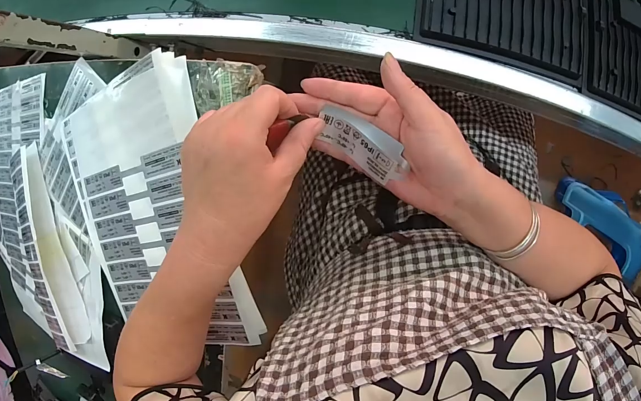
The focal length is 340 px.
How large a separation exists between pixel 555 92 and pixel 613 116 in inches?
3.33

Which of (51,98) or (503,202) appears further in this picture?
(51,98)

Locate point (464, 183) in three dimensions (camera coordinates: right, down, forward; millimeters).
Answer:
(99, -11, 221)

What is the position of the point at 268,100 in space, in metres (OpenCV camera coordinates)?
(-0.033, -0.064, 0.211)

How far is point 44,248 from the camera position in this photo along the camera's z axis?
378 mm

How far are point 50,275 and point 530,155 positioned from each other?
780 millimetres

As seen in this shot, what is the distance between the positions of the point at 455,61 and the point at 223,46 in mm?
314

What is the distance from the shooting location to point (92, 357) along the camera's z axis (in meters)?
0.38

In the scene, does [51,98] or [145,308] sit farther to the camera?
[51,98]

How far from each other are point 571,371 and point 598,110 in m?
0.26

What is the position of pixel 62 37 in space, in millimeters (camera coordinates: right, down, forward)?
(-273, -173, 256)

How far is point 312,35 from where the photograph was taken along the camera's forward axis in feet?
0.99

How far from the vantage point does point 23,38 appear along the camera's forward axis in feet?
0.67

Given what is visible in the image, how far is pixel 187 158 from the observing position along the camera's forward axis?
0.22m

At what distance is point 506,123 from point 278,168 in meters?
0.46

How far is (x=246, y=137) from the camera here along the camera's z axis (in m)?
0.20

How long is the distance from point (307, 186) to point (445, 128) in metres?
0.30

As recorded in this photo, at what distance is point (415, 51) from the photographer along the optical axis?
11.25 inches

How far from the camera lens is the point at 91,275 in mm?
383

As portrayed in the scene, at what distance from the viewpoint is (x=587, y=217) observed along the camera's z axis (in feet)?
2.43
